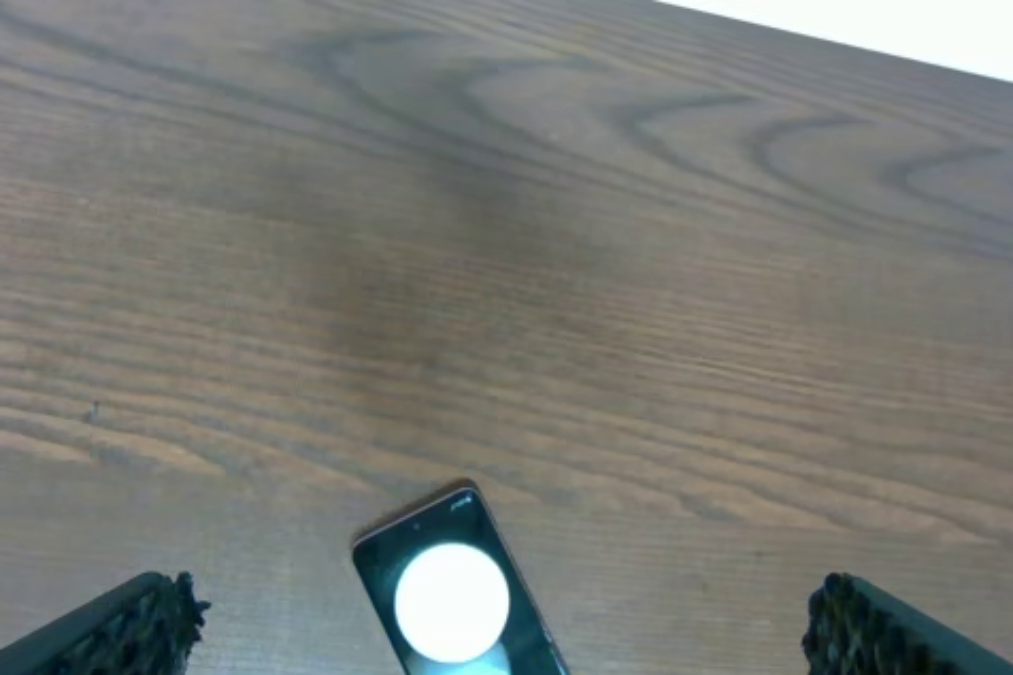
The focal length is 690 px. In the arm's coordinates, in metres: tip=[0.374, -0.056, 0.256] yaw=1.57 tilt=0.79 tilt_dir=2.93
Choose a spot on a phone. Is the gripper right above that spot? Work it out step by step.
Phone: pixel (486, 669)
Where the gripper would land: (388, 596)
Error right in the picture ≈ 0.049 m
Error up in the picture ≈ -0.034 m
Picture right, in the arm's axes = (cos(yaw), sin(yaw)) = (cos(1.57), sin(1.57)) = (0.001, 1.000)
Picture up, in the arm's axes = (-sin(yaw), cos(yaw)) = (-1.000, 0.001)
Move = error right × picture right + error up × picture up = 0.049 × (0.001, 1.000) + (-0.034) × (-1.000, 0.001) = (0.034, 0.049) m
Target = tip + move = (0.374, -0.056) + (0.034, 0.049) = (0.408, -0.007) m
Distance to move = √(0.034² + 0.049²) = 0.060 m
Lined up (within 0.02 m)? 0.060 ≥ 0.02, so no
